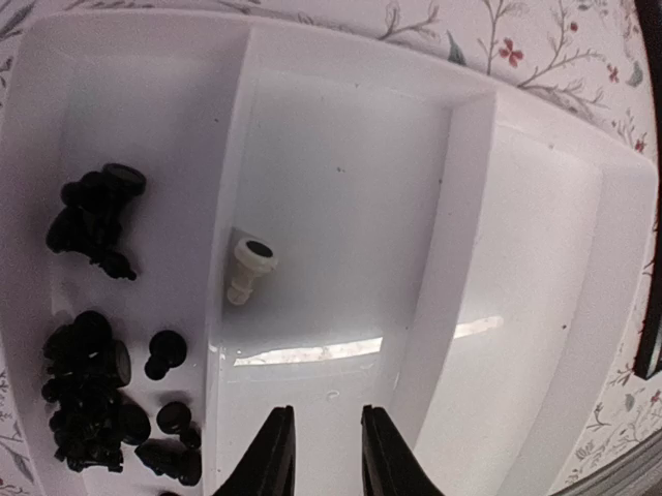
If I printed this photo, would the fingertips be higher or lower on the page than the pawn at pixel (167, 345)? lower
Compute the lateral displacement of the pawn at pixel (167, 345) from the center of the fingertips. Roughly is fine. left 62 millimeters
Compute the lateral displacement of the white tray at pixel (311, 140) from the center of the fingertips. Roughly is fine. left 6 millimeters
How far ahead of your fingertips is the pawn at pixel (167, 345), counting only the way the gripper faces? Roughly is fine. roughly 31 millimeters
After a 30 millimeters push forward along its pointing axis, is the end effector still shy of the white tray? yep
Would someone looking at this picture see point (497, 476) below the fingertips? yep
